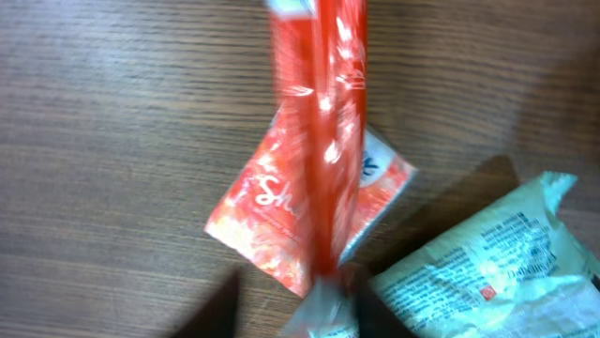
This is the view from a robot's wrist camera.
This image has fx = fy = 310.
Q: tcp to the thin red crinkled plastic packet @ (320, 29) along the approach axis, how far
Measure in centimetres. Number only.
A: 2.1
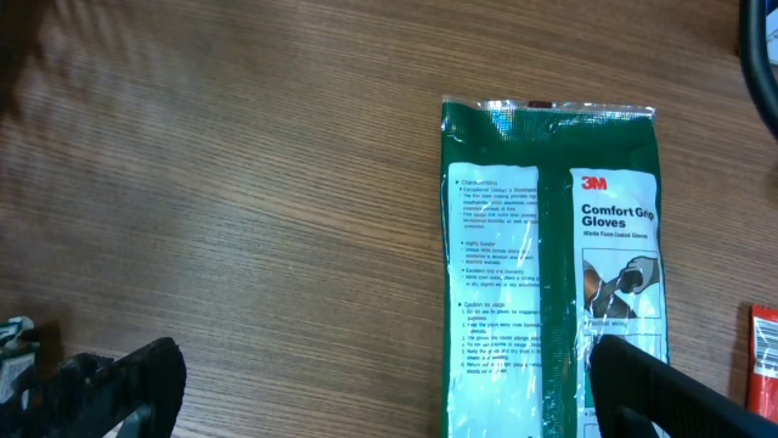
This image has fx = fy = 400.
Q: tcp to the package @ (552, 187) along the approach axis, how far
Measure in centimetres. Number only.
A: 14.4
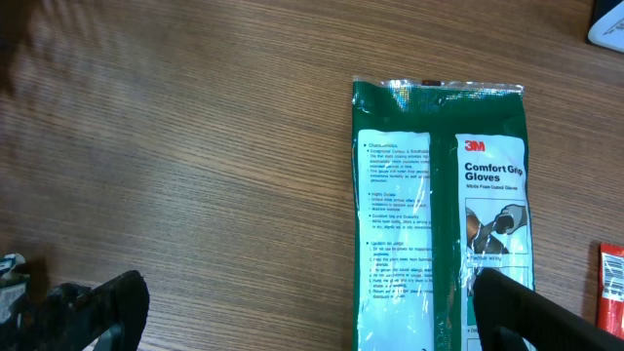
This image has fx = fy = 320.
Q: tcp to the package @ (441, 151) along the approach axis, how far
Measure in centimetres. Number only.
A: 14.4
